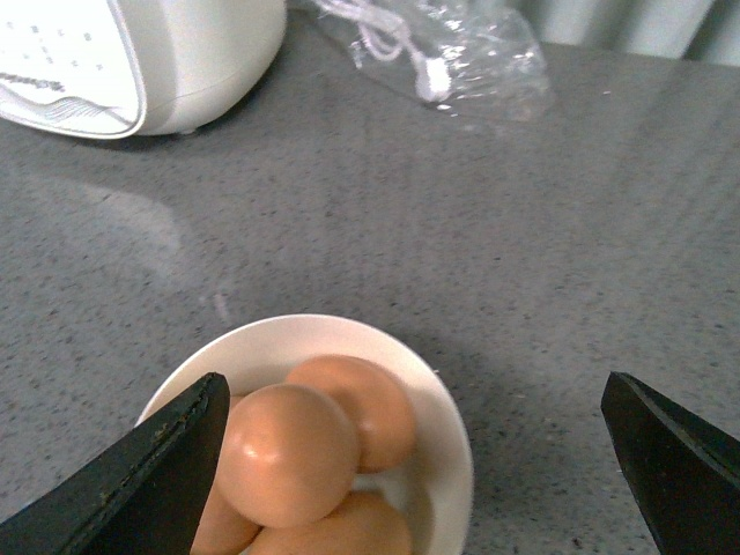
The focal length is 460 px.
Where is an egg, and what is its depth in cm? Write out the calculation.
Location: (365, 390)
Opposite edges: (321, 356), (405, 458)
Apparent size = √((405 - 321)² + (458 - 356)²) = 132 px
Physical size ≈ 5.0 cm
Distance from the camera = focal length × physical size / apparent size = 460 × 5.0 / 132 = 17.4 cm
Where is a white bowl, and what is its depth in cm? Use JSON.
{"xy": [430, 488], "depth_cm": 16.6}
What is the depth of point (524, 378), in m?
0.23
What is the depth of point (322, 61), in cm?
41.6
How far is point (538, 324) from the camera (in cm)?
24.8
